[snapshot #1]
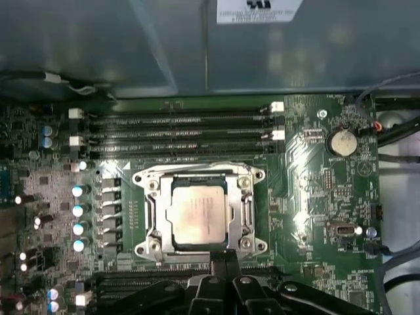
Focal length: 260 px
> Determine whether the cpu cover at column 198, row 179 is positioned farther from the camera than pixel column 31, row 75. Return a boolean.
True
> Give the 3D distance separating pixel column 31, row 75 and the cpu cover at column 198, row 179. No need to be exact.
0.12 meters.
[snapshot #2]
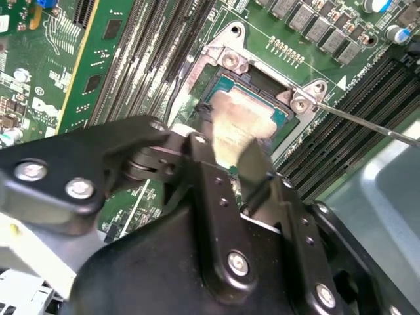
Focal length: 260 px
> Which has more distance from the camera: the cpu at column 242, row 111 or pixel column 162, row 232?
The cpu at column 242, row 111.
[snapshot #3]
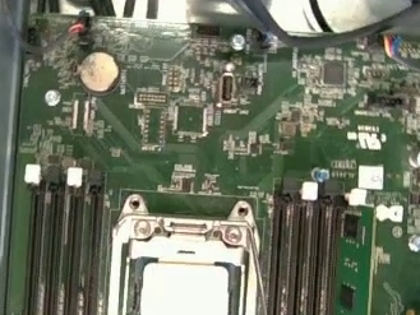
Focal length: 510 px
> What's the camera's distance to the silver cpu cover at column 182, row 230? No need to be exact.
0.25 meters.
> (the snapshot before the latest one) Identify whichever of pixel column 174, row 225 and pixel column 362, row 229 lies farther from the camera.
Pixel column 362, row 229.
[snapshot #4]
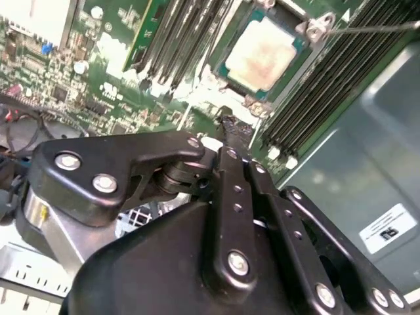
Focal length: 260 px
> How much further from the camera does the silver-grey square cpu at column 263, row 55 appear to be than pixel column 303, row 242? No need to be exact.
0.11 meters.
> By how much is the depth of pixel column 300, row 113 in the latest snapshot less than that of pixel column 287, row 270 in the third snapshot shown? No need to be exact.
0.04 meters.
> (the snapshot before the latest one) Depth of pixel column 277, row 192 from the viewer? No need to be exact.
0.27 meters.
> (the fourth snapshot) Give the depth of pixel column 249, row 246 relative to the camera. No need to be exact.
0.07 meters.
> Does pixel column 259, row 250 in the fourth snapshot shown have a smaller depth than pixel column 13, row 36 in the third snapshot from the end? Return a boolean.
True
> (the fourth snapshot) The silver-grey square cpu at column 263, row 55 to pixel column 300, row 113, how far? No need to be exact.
0.06 meters.
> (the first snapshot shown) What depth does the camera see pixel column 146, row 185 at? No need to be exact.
0.20 meters.
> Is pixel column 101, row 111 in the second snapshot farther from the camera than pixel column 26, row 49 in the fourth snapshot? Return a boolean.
False
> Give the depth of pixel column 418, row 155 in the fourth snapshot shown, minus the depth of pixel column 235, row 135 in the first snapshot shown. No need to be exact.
-0.05 meters.
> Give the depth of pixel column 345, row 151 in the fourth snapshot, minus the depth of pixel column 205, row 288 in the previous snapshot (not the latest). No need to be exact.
-0.05 meters.
